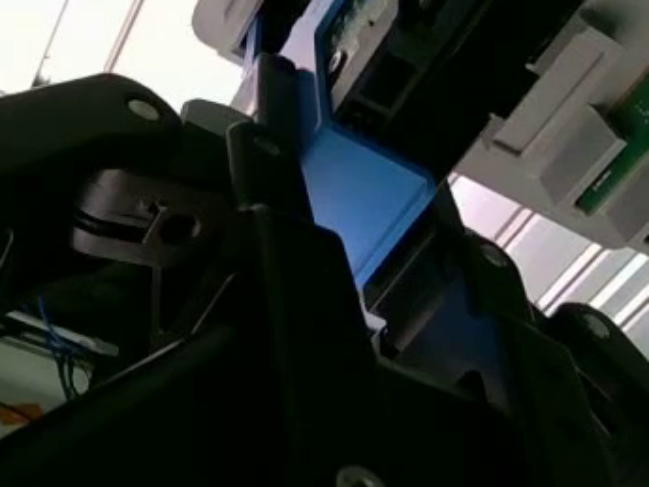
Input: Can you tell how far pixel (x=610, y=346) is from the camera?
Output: roughly 4.8 in
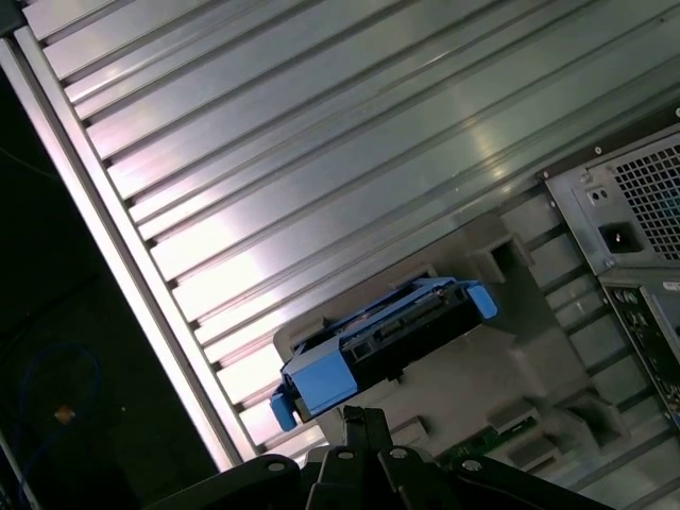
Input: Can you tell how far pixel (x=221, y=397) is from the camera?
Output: roughly 13.9 in
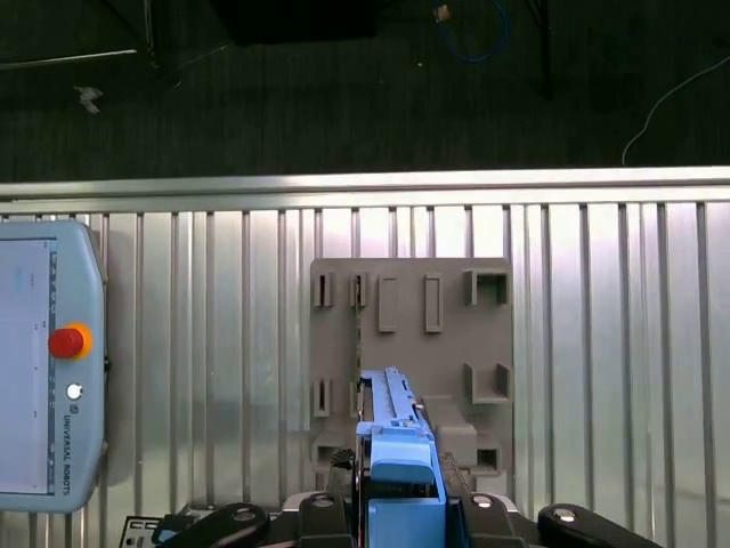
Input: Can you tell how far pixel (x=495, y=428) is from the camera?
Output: roughly 18.2 in
